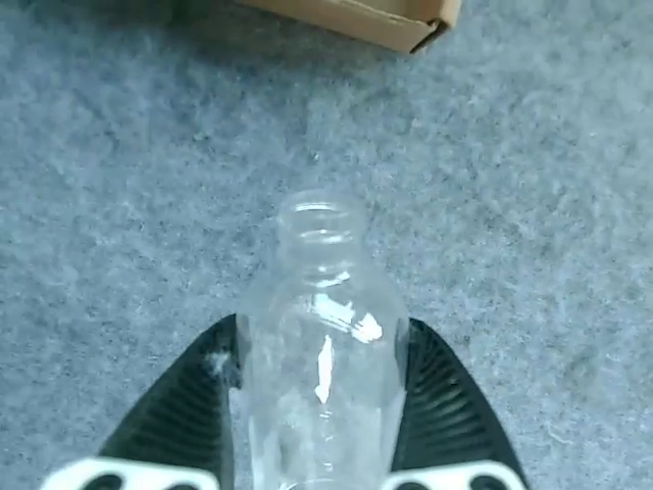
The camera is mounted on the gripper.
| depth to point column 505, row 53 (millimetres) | 195 |
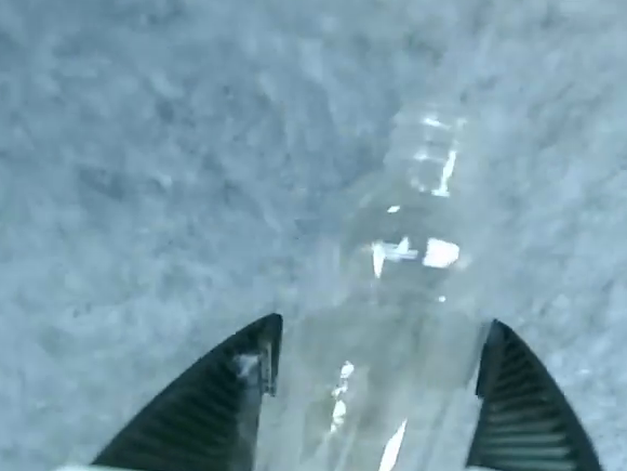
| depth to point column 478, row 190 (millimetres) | 120 |
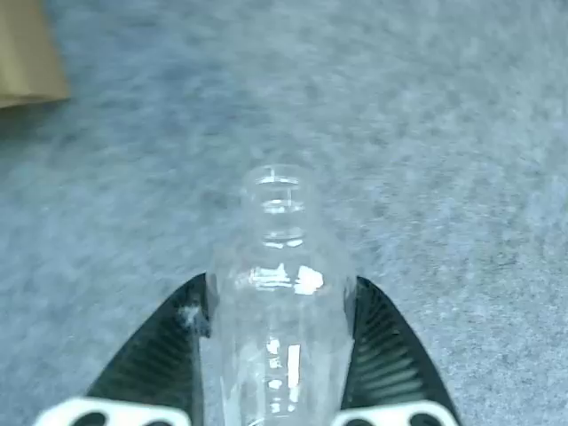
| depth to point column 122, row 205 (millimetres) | 195 |
